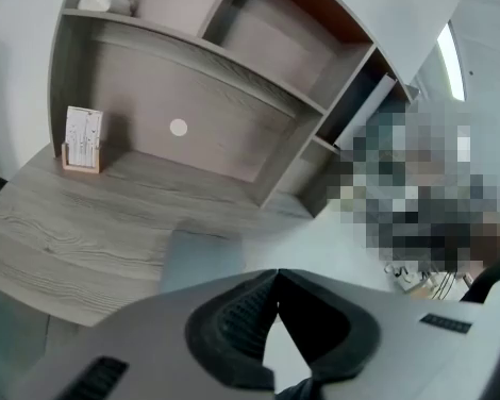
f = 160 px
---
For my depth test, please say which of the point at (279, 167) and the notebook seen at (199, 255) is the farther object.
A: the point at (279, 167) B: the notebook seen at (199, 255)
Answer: A
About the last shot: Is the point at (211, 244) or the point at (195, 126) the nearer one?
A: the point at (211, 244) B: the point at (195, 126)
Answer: A
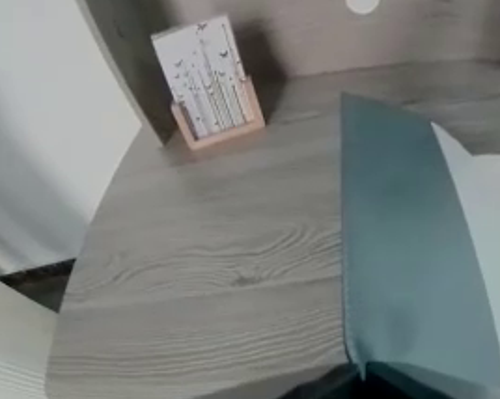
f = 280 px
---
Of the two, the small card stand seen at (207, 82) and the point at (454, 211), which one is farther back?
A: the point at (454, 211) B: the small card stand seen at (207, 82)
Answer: B
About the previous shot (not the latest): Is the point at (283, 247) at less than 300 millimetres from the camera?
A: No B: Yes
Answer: A
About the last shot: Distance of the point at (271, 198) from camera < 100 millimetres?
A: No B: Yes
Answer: A
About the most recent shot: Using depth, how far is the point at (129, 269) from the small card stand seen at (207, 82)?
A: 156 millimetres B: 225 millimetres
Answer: B
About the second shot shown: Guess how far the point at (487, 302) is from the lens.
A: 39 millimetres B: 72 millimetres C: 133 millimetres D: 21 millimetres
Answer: C
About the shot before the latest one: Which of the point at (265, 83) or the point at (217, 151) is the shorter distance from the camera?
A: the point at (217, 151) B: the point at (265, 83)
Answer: B
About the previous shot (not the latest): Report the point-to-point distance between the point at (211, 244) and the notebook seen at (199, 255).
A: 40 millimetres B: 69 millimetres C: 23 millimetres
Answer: A
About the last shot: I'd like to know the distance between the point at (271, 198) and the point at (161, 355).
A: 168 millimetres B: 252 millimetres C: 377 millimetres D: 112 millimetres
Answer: A
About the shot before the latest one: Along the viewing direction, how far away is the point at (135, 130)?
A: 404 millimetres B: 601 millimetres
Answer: A
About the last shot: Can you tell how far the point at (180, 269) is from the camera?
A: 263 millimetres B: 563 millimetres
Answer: A
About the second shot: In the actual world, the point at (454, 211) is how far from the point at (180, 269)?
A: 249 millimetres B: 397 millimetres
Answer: A
